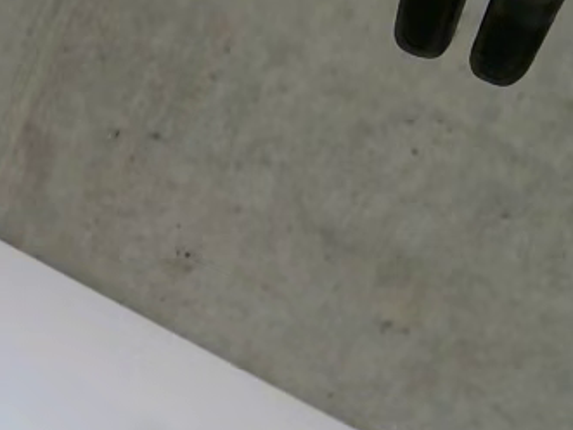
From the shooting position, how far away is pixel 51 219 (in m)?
0.67

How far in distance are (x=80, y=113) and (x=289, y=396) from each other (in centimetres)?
34.1

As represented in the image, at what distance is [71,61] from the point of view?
0.64 metres

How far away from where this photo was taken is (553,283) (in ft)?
2.07

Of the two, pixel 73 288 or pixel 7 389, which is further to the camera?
pixel 73 288

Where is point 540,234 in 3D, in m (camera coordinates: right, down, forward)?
(0.224, 0.018, 0.626)

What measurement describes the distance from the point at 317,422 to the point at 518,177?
0.29 m

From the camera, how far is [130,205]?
0.66 meters

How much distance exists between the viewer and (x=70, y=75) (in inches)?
25.22

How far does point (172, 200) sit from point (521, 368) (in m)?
0.36

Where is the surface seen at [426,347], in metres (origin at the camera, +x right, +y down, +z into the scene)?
(0.130, 0.124, 0.652)

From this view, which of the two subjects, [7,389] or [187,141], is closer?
[7,389]

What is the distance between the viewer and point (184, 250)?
0.66 metres

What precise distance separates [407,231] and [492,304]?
10.2 cm

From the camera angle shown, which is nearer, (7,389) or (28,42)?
(7,389)

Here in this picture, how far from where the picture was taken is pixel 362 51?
61.5 centimetres

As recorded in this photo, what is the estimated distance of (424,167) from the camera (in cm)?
62.6

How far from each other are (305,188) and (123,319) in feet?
0.70

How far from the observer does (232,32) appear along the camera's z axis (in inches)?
24.45

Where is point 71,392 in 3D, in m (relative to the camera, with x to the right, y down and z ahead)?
(-0.158, 0.131, 0.489)

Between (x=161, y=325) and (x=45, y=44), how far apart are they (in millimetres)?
295
